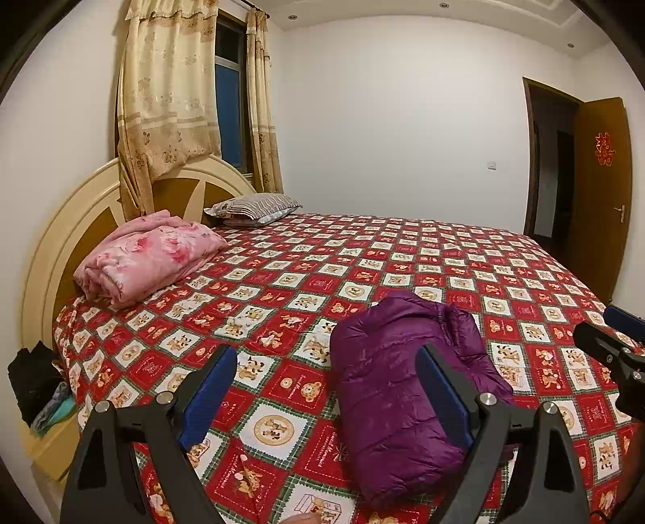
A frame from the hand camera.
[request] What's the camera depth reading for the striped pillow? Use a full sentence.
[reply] The z-distance from the camera to the striped pillow is 130.7 cm.
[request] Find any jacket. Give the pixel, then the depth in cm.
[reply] <399, 387>, 25.4 cm
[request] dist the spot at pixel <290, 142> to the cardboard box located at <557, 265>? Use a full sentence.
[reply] I can't tell, because I don't see any cardboard box.
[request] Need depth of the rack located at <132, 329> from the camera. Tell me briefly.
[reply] I don't see the rack anywhere in the frame.
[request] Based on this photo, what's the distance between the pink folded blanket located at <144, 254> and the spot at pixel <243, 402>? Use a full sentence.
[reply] From the pink folded blanket located at <144, 254> to the spot at pixel <243, 402> it is 57.5 cm.
